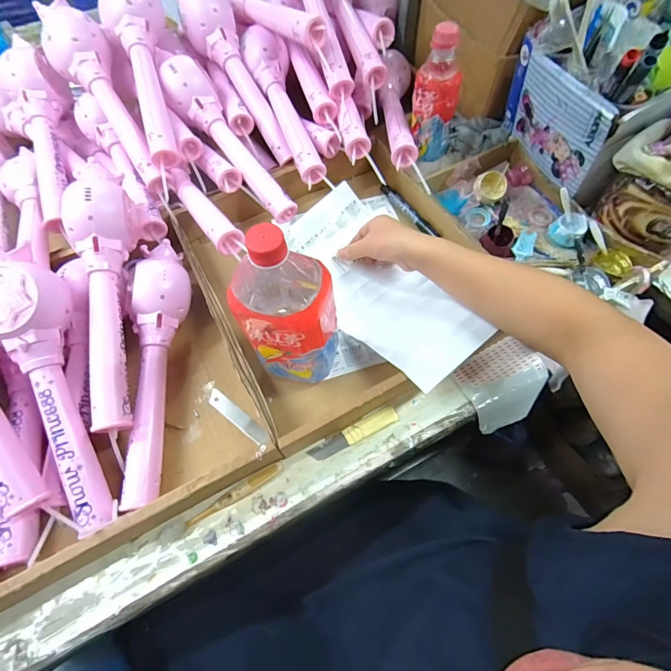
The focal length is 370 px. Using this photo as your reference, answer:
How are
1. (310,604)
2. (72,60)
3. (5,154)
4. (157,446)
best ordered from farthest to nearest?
(5,154)
(72,60)
(310,604)
(157,446)

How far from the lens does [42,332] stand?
375 millimetres

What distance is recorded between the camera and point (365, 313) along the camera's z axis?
0.49 meters

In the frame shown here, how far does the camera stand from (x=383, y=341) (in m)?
0.45

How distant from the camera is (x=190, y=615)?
1.390 feet

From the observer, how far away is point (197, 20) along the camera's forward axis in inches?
21.11

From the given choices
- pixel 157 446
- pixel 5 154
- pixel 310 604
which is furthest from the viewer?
pixel 5 154

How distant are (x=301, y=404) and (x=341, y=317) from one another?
0.412 ft

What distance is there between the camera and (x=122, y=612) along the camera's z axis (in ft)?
1.18

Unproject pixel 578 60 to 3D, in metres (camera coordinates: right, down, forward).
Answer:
(0.290, -0.327, 0.443)

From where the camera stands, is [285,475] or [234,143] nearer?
[285,475]

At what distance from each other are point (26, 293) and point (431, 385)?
42.0cm

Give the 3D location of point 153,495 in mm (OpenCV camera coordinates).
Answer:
(-186, 163, 380)

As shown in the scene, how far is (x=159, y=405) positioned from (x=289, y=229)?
292 millimetres

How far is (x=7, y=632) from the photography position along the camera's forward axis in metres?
0.35

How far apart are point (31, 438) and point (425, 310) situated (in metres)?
0.47

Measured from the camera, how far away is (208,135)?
0.54 metres

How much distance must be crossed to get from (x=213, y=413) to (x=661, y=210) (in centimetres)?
59.8

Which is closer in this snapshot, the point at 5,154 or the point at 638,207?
the point at 638,207

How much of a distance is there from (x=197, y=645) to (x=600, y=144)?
752mm

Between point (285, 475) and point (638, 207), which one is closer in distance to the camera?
point (285, 475)

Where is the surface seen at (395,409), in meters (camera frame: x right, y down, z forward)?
(0.073, 0.089, 0.450)

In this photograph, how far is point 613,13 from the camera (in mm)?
428
